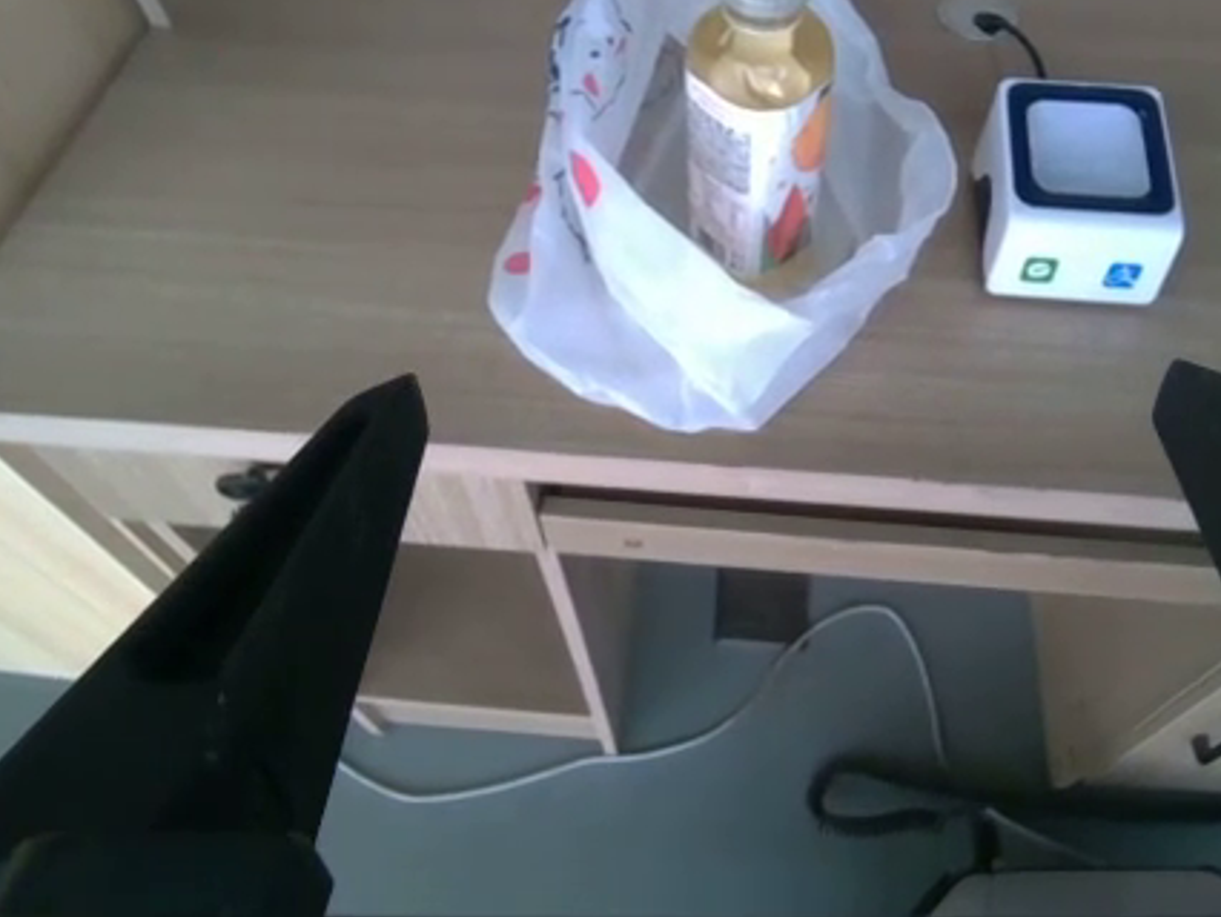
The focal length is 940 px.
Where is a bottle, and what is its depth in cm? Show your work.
Position in the image: (760, 47)
Opposite edges: (690, 107), (830, 114)
Apparent span = √((830 - 690)² + (114 - 107)²) = 140 px
Actual span ≈ 6.7 cm
Distance from the camera = focal length × actual span / apparent span = 940 × 6.7 / 140 = 45.0 cm
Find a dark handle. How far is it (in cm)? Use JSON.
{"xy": [1210, 752], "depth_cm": 79.5}
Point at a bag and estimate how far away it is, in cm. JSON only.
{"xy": [620, 308], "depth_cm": 46.4}
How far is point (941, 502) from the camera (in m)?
0.466
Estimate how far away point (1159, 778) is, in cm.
94.0
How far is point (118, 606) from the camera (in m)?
0.827
